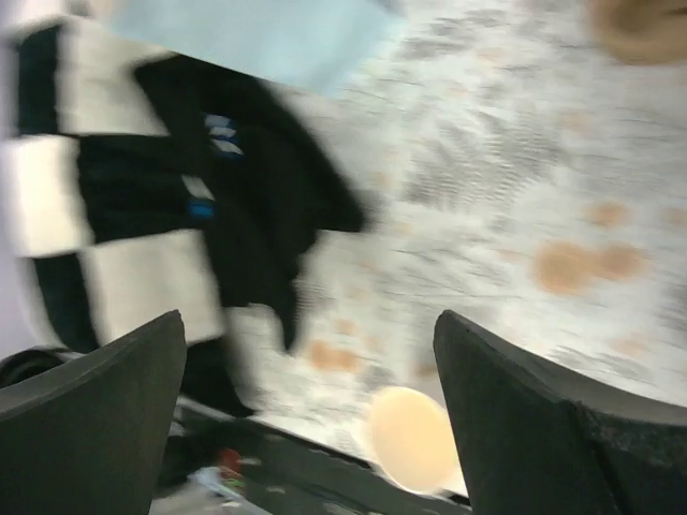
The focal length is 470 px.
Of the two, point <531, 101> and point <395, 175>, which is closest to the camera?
point <531, 101>
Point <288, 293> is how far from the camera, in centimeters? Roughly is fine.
56
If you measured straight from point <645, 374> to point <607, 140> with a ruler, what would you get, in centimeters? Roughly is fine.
19
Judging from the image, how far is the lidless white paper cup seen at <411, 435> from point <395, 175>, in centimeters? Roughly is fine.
26
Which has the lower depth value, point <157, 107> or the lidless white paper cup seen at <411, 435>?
lidless white paper cup seen at <411, 435>
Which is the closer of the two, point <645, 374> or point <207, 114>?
point <645, 374>
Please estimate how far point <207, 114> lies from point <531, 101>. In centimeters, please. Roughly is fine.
35
